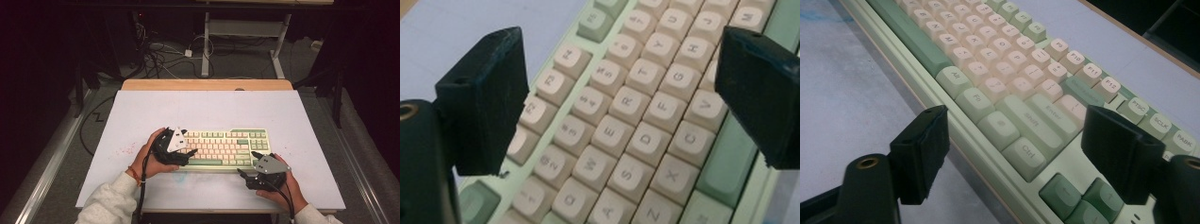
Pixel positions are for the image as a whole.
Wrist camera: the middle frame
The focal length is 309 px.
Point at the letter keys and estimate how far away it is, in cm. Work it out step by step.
Position in the image: (639, 104)
Edges: (621, 120), (635, 90)
Size in the image = √((635 − 621)² + (120 − 90)²) = 33 px
Real size ≈ 1.7 cm
Distance from the camera = focal length × real size / size in the image = 309 × 1.7 / 33 = 15.9 cm
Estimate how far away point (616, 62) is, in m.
0.177
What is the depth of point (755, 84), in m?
0.089
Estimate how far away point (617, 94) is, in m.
0.167
